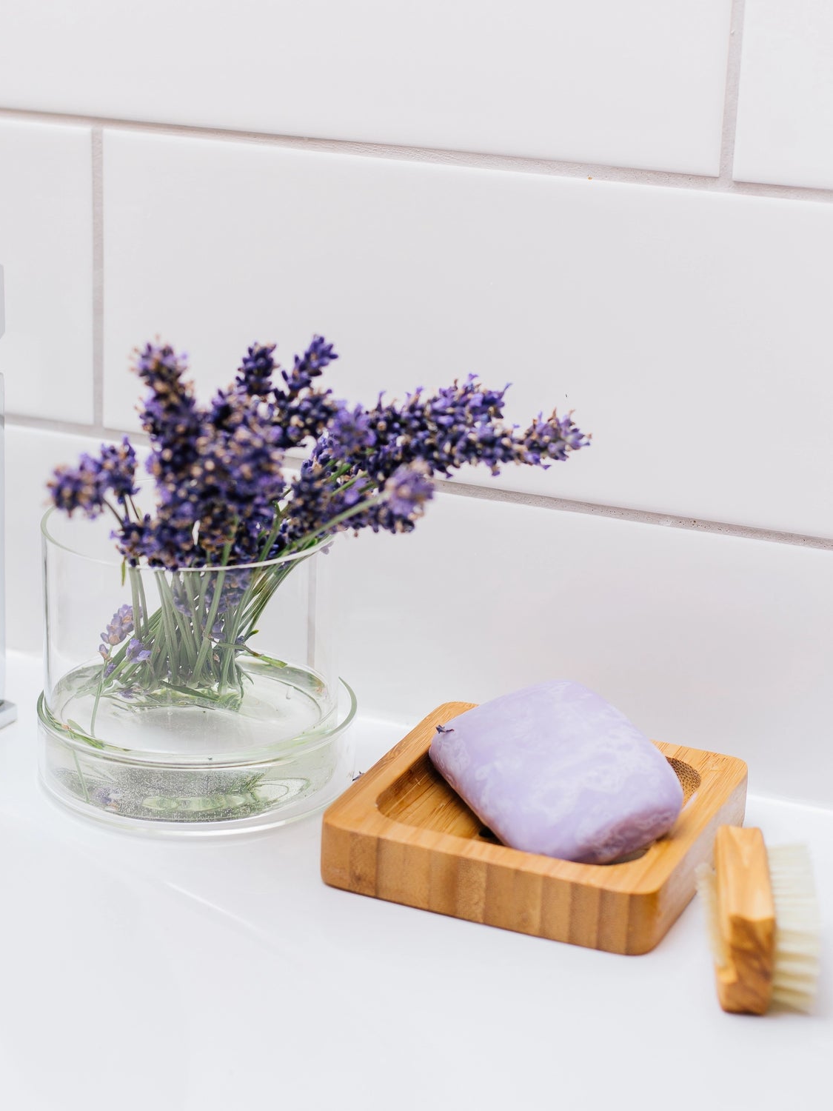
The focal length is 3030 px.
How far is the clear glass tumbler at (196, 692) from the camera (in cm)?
84.6
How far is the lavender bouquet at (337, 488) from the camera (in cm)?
80.5
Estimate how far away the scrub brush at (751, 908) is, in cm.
77.9
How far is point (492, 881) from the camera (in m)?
0.815
